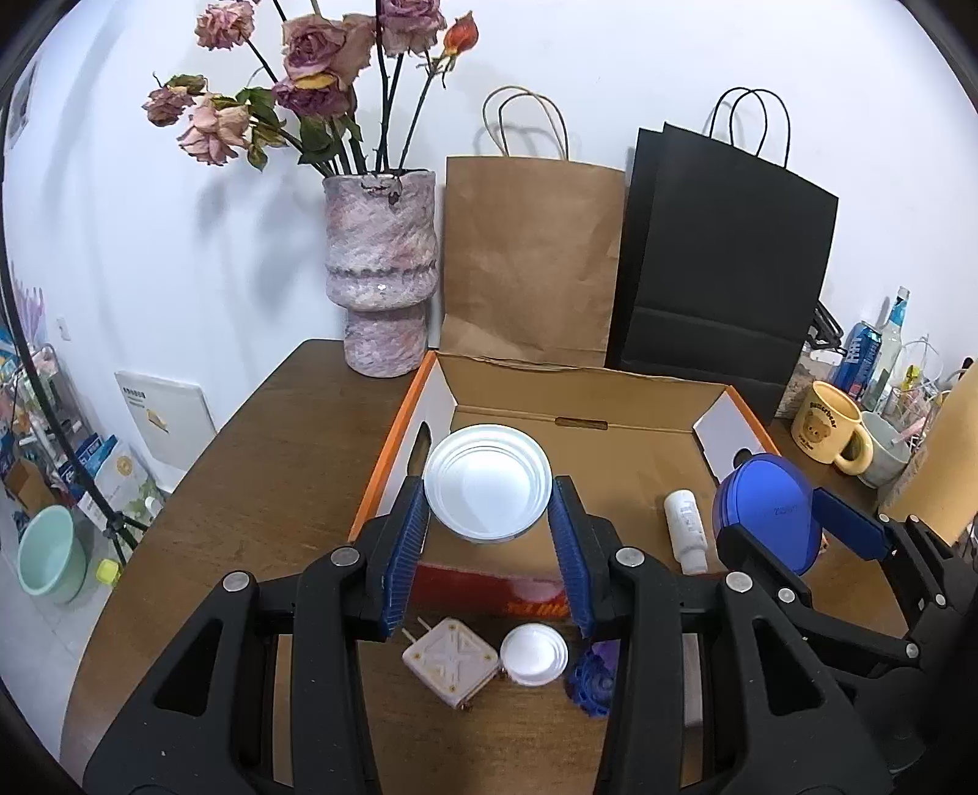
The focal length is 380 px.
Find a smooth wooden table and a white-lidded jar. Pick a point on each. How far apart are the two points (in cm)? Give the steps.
Smooth wooden table: at (268, 488), depth: about 28.4 cm
White-lidded jar: at (486, 484), depth: about 11.6 cm
Gap across the image: about 20.1 cm
Depth gap = 28.4 - 11.6 = 16.8 cm
Distance = sqrt(gap across the image^2 + depth gap^2) = sqrt(20.1^2 + 16.8^2) = 26.2 cm
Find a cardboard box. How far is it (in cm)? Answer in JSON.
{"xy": [610, 415], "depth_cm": 38.4}
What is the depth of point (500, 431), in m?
0.126
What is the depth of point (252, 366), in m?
0.594
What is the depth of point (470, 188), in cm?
37.7
